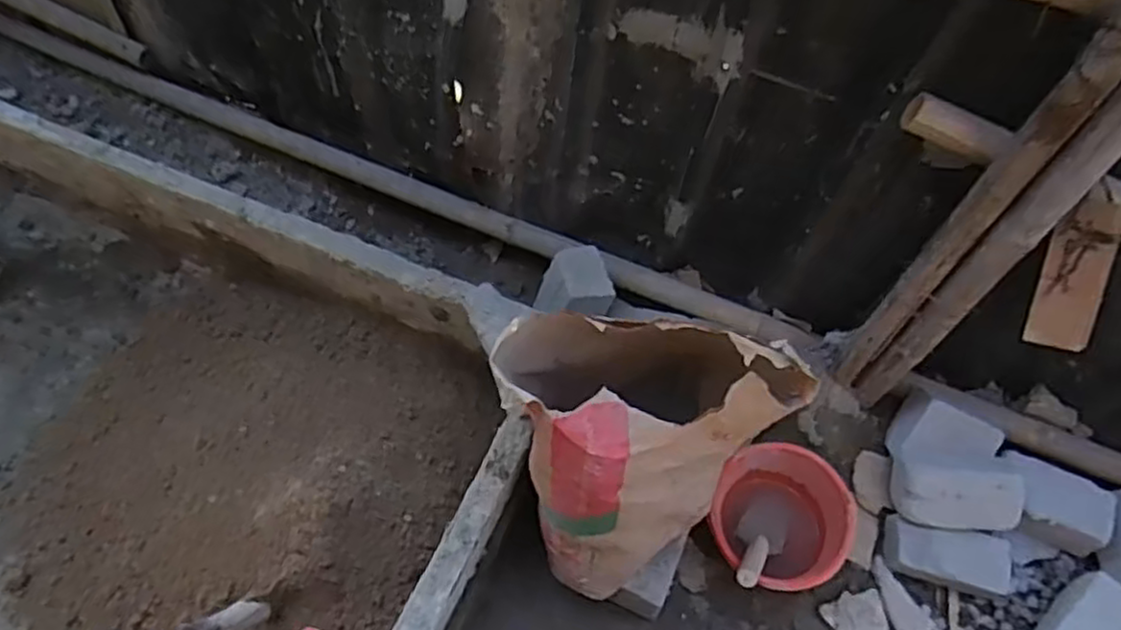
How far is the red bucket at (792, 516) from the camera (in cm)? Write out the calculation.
Edge pixels: (707, 518), (857, 518)
True size ≈ 26.4 cm
Apparent size = 857 - 707 = 150 px
Focal length ≈ 740 px
Distance = focal length × true size / apparent size = 740 × 26.4 / 150 = 130.2 cm
